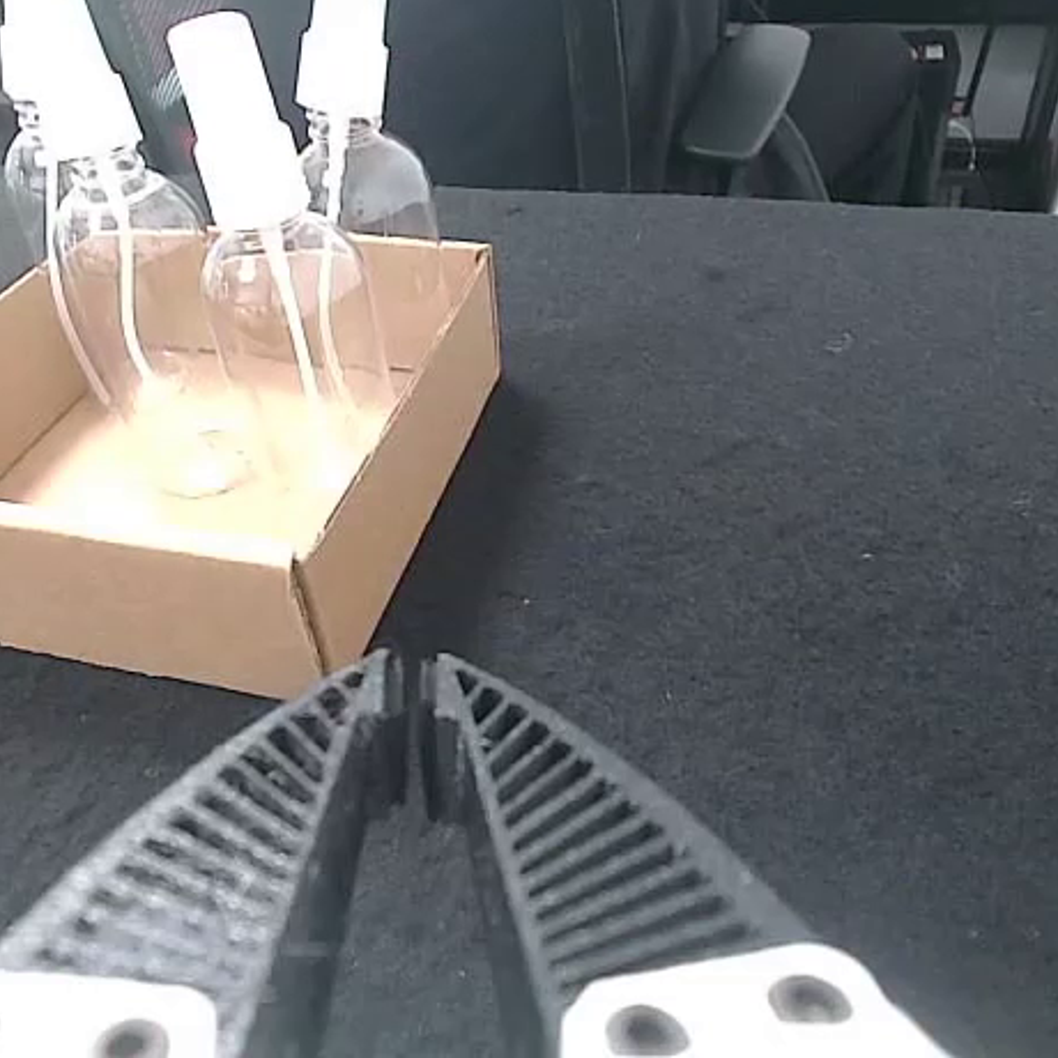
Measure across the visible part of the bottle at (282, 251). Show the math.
True size ≈ 3.6 cm
Opposite edges: (202, 278), (340, 232)
Size in pixels = √((340 - 202)² + (278 - 232)²) = 145 px
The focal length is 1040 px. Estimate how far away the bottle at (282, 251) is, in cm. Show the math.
Distance from the camera = focal length × true size / size in pixels = 1040 × 3.6 / 145 = 25.8 cm
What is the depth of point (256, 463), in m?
0.321
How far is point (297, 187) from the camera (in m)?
0.254
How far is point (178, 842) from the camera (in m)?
0.099
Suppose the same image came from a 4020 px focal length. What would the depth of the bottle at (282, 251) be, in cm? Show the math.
Distance from the camera = focal length × true size / size in pixels = 4020 × 3.6 / 145 = 99.8 cm
